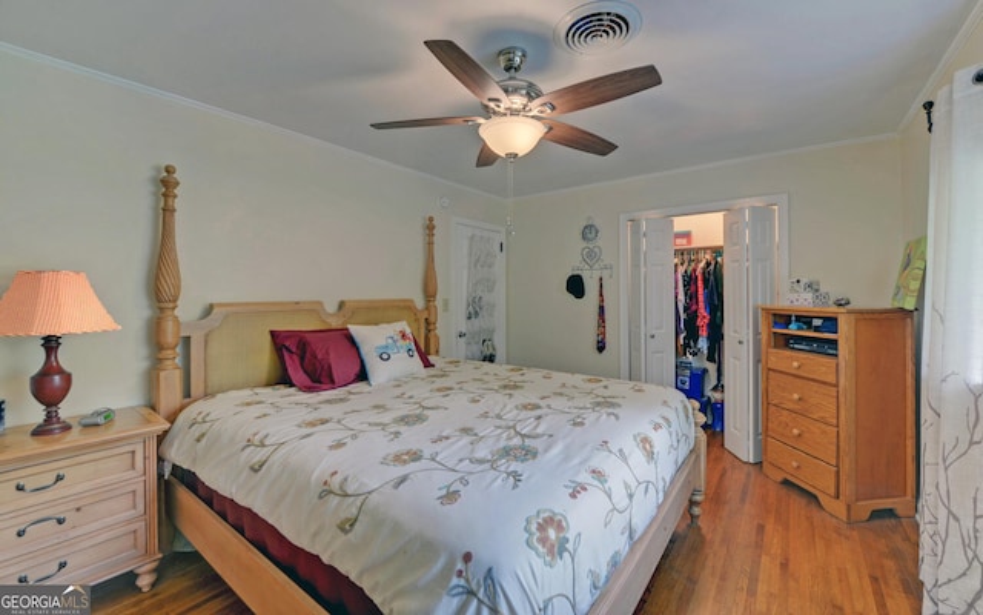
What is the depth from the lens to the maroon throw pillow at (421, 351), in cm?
289.5
